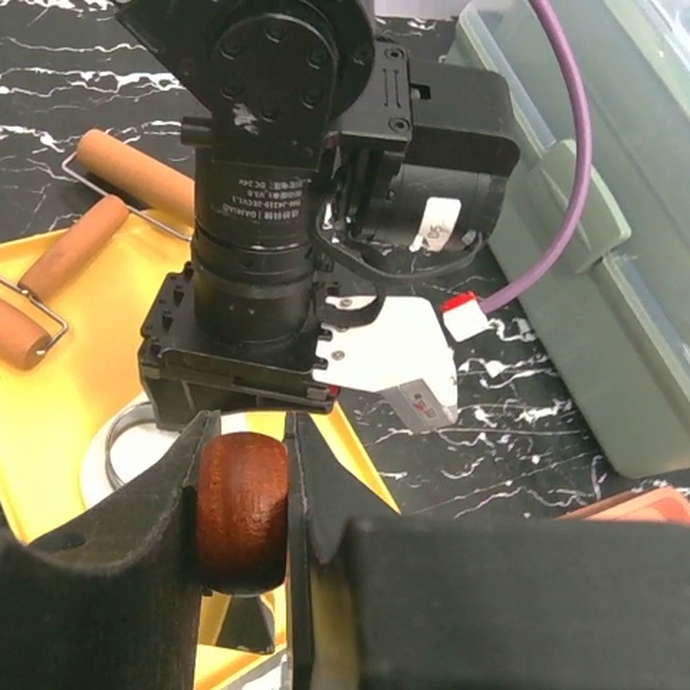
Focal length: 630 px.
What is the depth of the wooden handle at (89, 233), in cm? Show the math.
Real size ≈ 8.9 cm
Edge pixels: (31, 293), (122, 201)
Apparent size = √((122 - 31)² + (293 - 201)²) = 129 px
Distance from the camera = focal length · real size / apparent size = 630 · 8.9 / 129 = 43.5 cm
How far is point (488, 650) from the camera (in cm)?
3.0
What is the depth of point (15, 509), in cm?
35.2
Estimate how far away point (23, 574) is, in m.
0.038
